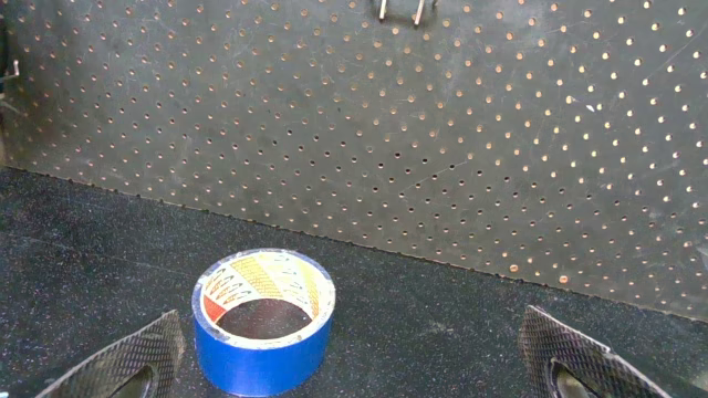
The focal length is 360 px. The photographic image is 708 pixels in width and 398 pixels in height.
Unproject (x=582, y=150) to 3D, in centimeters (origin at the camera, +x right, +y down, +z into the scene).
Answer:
(19.8, -4.4, 31.0)

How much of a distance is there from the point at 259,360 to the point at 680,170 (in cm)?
36.6

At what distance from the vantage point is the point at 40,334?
0.240 meters

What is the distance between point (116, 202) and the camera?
0.374 m

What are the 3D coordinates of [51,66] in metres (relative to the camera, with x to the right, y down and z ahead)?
(-0.287, -0.130, 0.343)

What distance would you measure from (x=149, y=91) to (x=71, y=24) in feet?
0.277

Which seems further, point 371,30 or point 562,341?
point 371,30

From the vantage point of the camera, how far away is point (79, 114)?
14.16 inches

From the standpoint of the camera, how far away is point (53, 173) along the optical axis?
391 millimetres

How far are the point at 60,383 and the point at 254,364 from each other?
0.527 feet

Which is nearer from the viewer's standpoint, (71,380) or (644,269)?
(71,380)

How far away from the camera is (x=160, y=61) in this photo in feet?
1.074

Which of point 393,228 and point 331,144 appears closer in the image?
point 331,144

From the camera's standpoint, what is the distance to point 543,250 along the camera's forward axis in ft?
1.155

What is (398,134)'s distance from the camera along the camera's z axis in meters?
0.325

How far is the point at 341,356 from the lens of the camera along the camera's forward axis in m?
0.264

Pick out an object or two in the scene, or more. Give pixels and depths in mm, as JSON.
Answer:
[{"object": "tape roll", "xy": [263, 321], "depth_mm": 279}]

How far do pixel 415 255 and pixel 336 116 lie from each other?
0.161m
